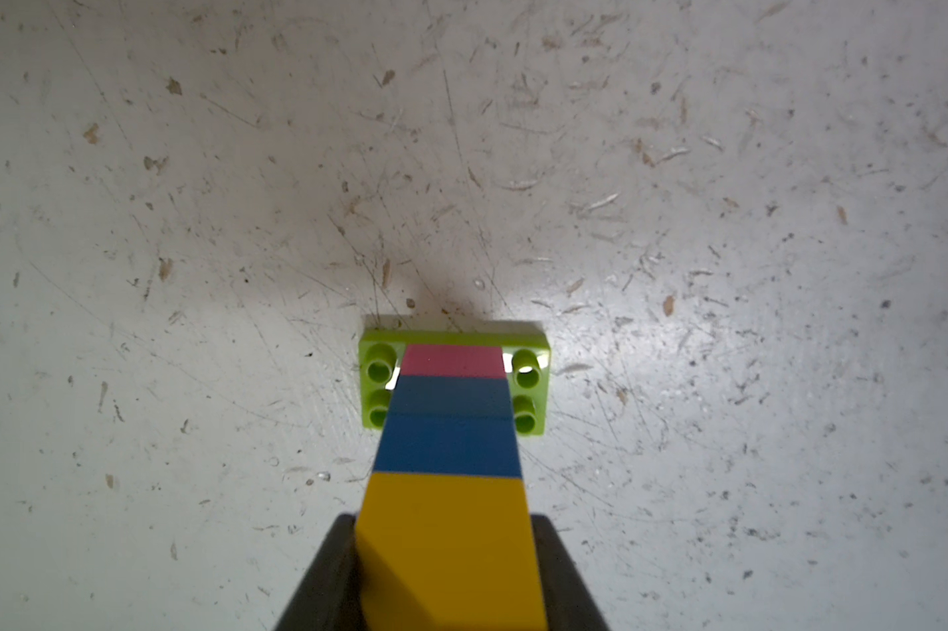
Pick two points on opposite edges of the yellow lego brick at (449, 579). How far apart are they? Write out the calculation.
True size ≈ 2.9 cm
Edge pixels: (362, 579), (539, 579)
Apparent size = 539 - 362 = 177 px
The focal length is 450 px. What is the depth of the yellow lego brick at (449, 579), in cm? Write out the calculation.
Depth = focal length · true size / apparent size = 450 · 2.9 / 177 = 7.4 cm
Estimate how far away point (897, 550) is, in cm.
17.0
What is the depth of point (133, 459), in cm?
17.7
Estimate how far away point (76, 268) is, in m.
0.153
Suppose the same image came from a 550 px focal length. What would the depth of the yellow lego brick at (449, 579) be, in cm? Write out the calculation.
Depth = focal length · true size / apparent size = 550 · 2.9 / 177 = 9.0 cm
